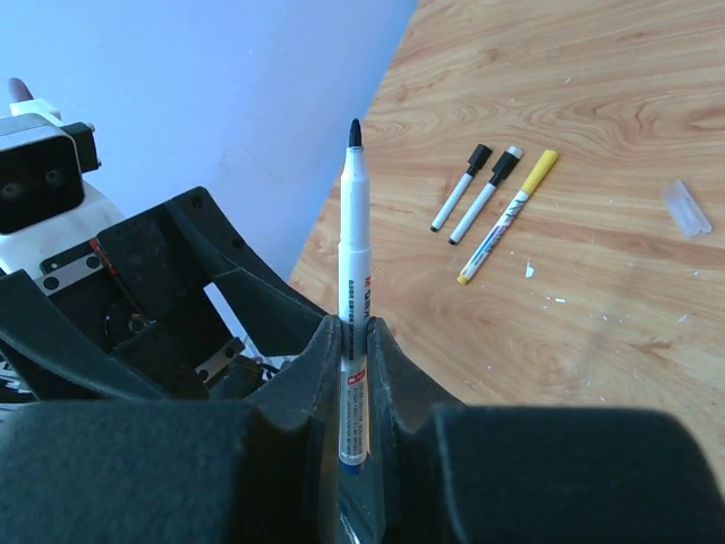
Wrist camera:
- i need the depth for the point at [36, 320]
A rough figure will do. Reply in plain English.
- The distance between the lens and the point at [36, 320] is 17 centimetres.
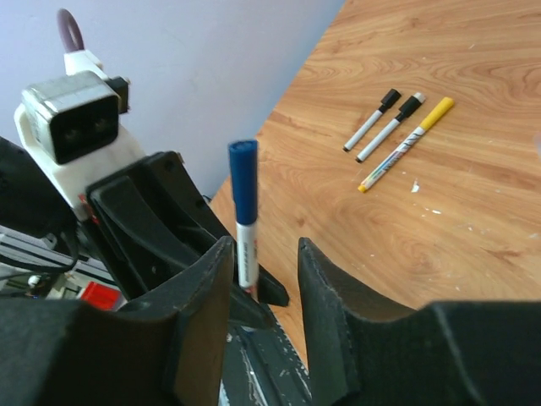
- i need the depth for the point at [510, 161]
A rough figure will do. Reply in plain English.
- The distance between the lens and the point at [510, 161] is 29 centimetres.
